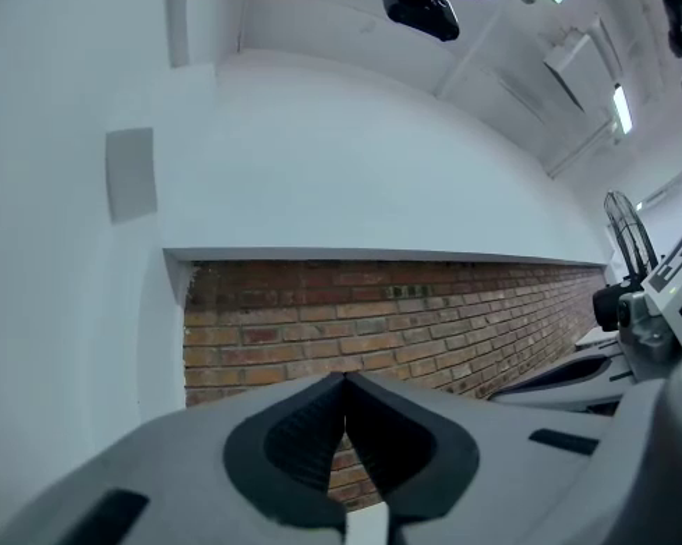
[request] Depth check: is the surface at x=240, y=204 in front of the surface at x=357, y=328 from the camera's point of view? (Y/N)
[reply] Y
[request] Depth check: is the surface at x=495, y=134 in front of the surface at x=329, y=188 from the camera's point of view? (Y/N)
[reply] N
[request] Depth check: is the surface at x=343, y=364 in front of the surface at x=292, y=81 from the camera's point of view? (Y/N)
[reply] Y
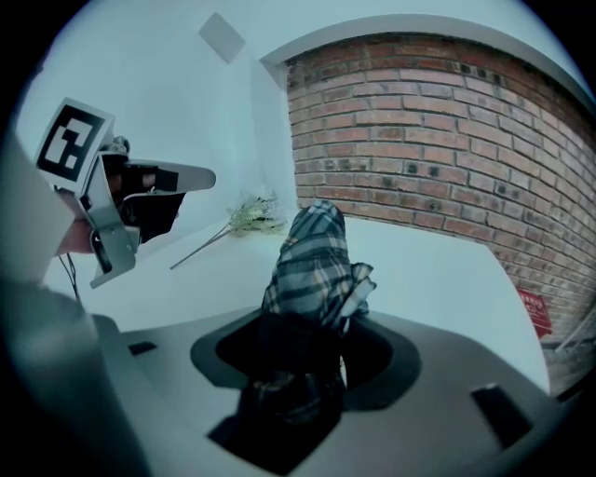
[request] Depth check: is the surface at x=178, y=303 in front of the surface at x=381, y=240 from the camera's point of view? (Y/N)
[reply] Y
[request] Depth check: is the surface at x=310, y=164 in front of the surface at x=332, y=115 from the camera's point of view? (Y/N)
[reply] N
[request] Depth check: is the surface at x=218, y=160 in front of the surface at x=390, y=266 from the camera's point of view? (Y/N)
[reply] N
